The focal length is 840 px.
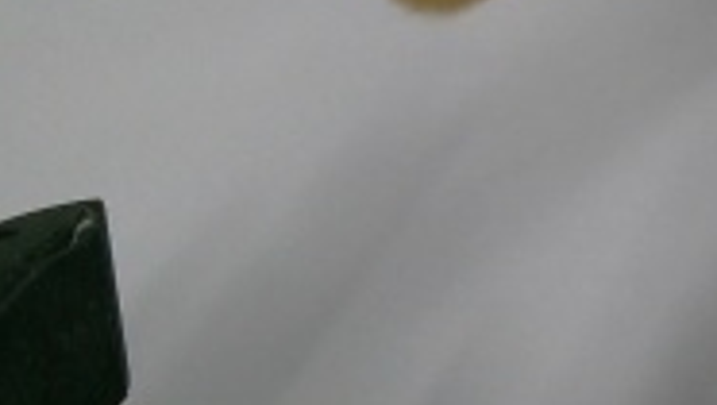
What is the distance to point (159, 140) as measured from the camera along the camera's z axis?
0.176 metres

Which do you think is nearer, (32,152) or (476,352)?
(476,352)

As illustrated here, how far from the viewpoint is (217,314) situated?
0.154 metres

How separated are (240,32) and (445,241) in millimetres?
69

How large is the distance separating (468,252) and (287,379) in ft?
0.132

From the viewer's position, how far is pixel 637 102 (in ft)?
0.562

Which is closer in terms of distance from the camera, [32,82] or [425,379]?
[425,379]

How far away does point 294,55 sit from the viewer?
0.186 meters

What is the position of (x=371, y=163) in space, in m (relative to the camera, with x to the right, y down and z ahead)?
(0.003, -0.008, 0.169)

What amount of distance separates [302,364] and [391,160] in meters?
0.046

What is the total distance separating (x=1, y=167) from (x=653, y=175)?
5.08 inches

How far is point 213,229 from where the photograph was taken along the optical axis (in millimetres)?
164

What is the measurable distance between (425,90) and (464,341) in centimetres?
5.7

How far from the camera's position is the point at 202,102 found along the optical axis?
7.13 inches

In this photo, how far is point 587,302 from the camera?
0.148 meters

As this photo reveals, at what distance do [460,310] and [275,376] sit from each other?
3.4cm

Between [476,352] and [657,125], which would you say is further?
[657,125]

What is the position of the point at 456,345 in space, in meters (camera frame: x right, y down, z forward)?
(0.018, 0.025, 0.147)

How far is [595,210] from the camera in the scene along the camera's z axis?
0.159 meters

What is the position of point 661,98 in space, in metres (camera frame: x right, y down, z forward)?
(0.065, -0.022, 0.172)

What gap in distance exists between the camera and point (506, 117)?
172 millimetres
